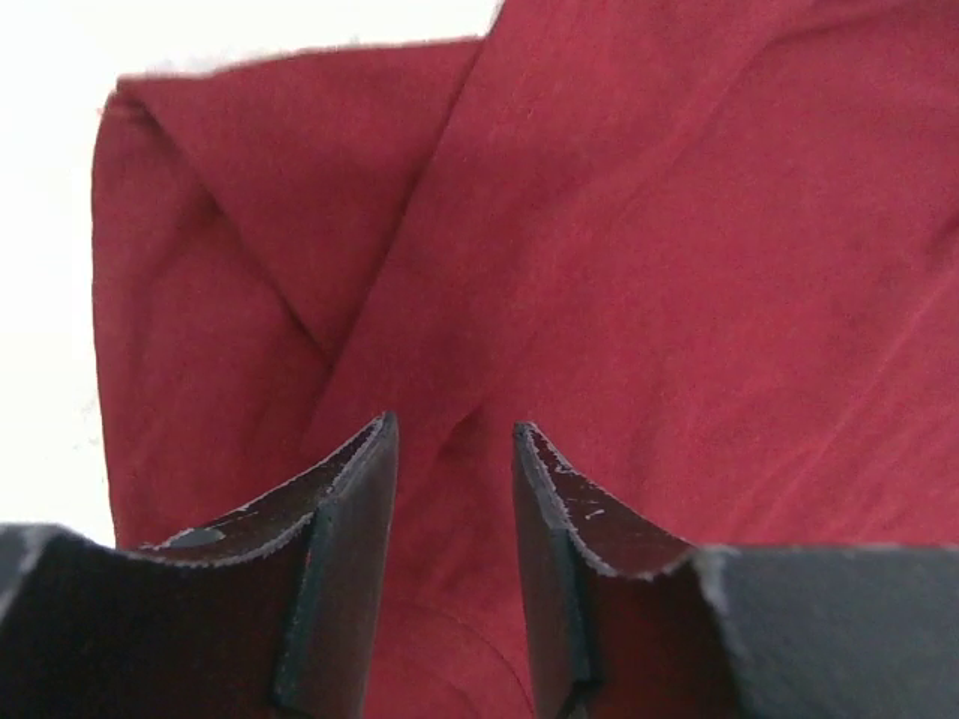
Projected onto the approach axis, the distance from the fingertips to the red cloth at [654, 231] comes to 3 inches.
